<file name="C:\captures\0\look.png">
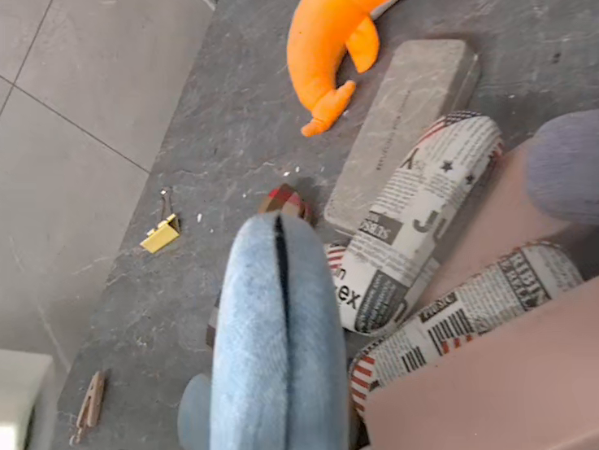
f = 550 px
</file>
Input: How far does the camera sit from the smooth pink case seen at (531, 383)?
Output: 27.5 cm
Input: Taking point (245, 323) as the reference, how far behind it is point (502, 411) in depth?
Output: 15.0 cm
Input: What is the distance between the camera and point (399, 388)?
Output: 31.9 cm
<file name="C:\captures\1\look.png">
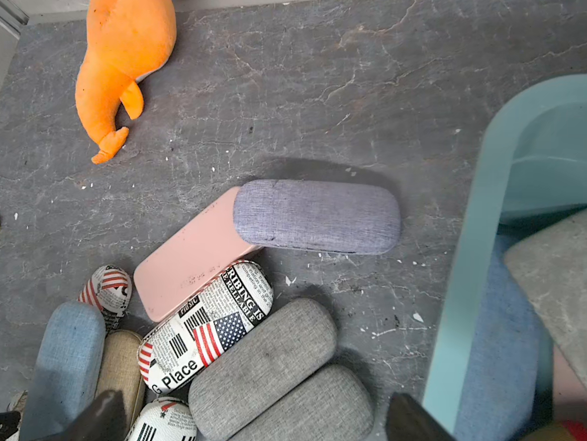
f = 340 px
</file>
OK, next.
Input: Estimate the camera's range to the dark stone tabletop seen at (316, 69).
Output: 40.8 cm
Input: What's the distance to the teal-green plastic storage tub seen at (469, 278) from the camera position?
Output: 16.4 cm
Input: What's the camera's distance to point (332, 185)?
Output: 32.8 cm
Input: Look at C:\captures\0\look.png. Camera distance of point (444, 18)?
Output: 51.3 cm
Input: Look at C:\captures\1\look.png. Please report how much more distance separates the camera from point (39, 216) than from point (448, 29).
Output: 7.9 cm
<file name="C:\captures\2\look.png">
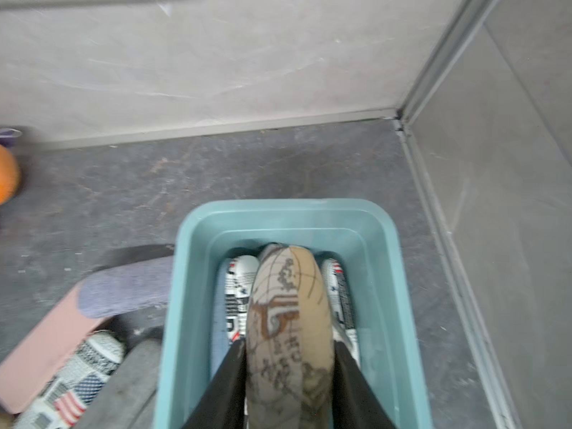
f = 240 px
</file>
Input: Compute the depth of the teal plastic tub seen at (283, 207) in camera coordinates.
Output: 25.6 cm
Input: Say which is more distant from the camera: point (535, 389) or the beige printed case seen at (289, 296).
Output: point (535, 389)
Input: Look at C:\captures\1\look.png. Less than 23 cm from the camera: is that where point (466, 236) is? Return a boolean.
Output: true
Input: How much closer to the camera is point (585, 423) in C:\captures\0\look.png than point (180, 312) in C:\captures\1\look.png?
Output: 8.2 cm
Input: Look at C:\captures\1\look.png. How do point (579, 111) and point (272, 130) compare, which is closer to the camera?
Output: point (579, 111)
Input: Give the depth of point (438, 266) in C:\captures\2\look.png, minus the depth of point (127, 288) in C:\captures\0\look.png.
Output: -26.5 cm
